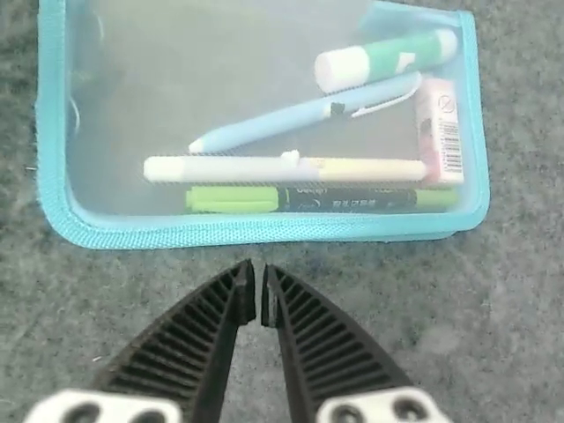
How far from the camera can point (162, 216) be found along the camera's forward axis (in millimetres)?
174

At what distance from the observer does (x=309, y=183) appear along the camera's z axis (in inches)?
7.70

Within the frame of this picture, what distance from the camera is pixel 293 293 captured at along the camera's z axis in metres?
0.117

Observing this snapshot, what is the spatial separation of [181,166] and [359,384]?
12.9cm

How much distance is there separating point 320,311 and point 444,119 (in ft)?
0.535

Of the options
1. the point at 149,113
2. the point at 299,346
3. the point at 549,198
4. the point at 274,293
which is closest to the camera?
the point at 299,346

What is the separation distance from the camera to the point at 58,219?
16.4 centimetres

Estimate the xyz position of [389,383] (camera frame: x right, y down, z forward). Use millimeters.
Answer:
(20, 35, 81)

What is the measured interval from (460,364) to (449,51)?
174 millimetres

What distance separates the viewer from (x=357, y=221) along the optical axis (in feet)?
0.629

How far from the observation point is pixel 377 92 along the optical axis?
0.222 meters

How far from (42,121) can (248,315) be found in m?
0.127

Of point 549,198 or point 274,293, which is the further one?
point 549,198

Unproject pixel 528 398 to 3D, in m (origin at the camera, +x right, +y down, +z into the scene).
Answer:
(0.124, 0.097, 0.206)

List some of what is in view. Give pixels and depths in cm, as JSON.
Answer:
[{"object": "blue pen", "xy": [308, 114], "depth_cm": 20.9}, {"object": "pink eraser", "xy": [437, 128], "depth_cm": 22.3}, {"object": "green-and-white marker", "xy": [388, 57], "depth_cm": 22.2}, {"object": "green pen", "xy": [308, 198], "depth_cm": 19.2}, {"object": "pouch", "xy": [219, 105], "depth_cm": 20.1}, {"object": "pale highlighter", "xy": [282, 166], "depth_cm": 19.2}]

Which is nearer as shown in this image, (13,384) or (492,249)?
(13,384)

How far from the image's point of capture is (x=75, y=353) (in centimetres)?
16.3

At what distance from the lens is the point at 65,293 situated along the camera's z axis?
16.6 centimetres
